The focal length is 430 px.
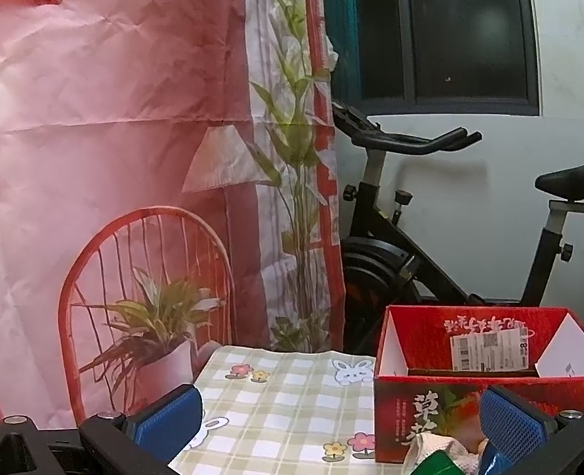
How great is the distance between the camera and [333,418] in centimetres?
58.1

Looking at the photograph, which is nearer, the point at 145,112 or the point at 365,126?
the point at 145,112

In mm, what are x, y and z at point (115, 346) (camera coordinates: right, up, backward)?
(-277, -159, -612)

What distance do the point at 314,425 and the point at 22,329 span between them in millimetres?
425

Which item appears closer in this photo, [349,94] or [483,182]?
[483,182]

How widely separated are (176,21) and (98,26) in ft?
0.567

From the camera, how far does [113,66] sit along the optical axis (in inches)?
23.05

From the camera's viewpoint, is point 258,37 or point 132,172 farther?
point 258,37

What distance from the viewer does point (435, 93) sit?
155.2cm

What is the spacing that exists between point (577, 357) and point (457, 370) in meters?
0.206

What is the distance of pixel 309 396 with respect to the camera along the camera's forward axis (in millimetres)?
645

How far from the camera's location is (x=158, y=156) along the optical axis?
0.686m

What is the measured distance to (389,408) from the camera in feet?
1.488

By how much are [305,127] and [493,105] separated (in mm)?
785

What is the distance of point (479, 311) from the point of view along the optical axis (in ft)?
2.021

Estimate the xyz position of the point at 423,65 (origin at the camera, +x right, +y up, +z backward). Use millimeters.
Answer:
(498, 692, -1553)

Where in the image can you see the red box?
(497, 376)

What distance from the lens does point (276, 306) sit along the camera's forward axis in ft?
3.361
